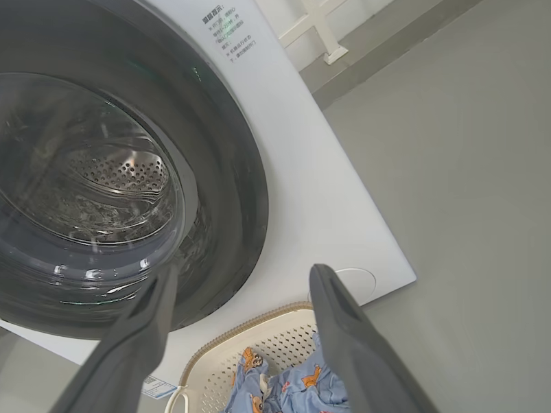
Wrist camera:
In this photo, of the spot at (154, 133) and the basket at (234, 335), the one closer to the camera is the spot at (154, 133).
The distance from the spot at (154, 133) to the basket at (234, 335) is 34.9 cm.
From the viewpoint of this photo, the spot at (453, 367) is 45.9 cm away.
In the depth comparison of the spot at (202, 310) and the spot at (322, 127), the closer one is the spot at (322, 127).
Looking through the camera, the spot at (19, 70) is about 27.1 cm away.
